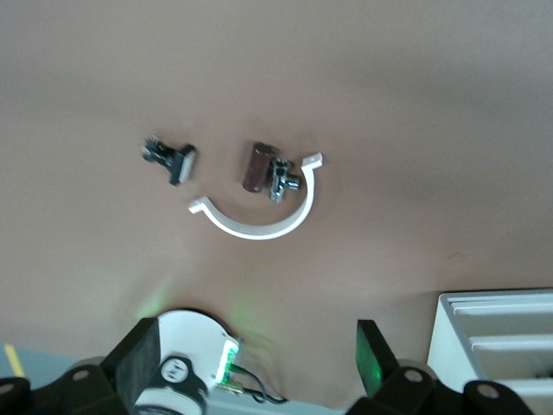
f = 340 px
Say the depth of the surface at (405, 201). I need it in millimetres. 468 mm
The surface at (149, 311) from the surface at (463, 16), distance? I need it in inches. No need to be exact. 26 in
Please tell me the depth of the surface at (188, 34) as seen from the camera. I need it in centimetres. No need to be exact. 37 cm
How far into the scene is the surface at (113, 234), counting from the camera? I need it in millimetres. 539 mm
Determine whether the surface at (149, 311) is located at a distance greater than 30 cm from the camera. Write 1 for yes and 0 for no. 1
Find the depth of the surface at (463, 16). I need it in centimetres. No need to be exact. 34 cm
